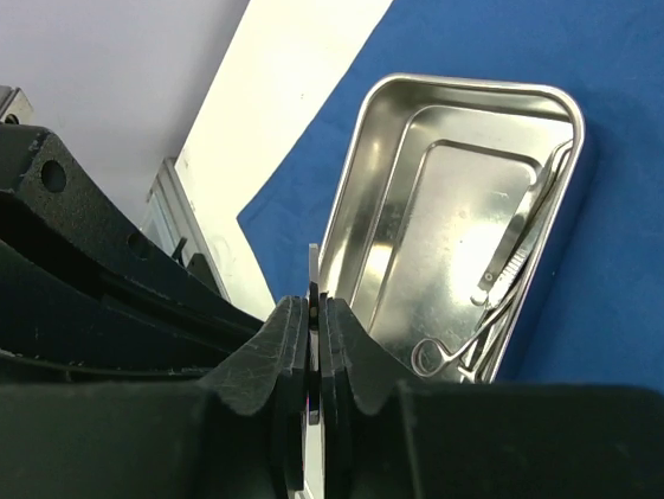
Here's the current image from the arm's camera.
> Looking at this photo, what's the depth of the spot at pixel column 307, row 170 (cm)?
Approximately 44.4 cm.
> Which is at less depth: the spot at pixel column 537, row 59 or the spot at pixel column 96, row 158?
The spot at pixel column 537, row 59.
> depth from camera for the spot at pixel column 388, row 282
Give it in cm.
Approximately 36.3 cm.
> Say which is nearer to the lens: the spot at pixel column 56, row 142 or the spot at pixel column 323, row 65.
The spot at pixel column 56, row 142.
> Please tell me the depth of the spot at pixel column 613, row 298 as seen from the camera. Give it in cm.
Approximately 24.9 cm.
